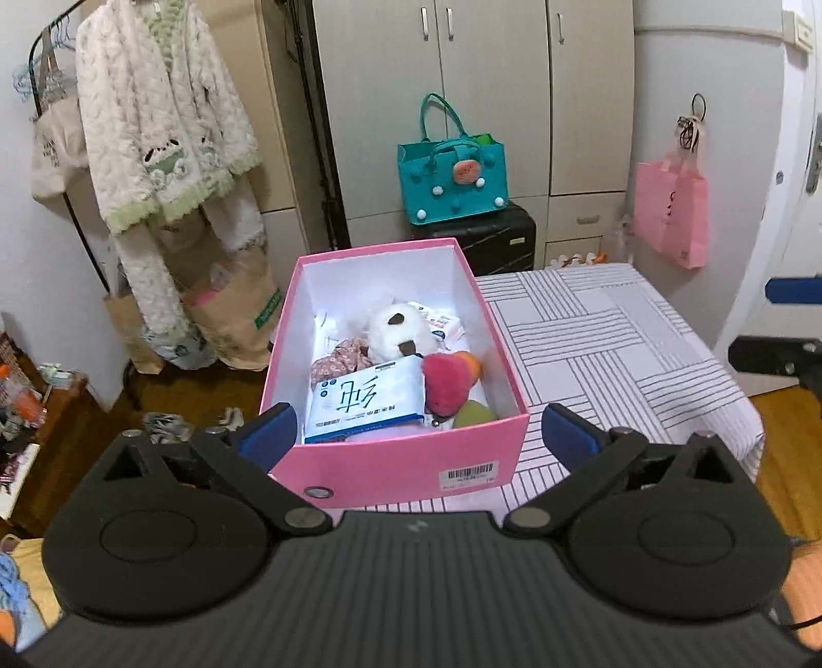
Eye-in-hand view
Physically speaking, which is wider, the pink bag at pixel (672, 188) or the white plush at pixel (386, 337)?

pink bag

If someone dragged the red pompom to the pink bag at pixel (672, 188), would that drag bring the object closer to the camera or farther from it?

farther

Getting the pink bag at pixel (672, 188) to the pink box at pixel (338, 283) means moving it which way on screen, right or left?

left

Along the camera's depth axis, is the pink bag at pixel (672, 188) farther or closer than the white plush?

farther

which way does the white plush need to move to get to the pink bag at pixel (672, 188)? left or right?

right

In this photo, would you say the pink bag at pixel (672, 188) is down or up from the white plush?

up

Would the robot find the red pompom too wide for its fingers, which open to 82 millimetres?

no

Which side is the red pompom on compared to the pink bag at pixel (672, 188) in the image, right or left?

left

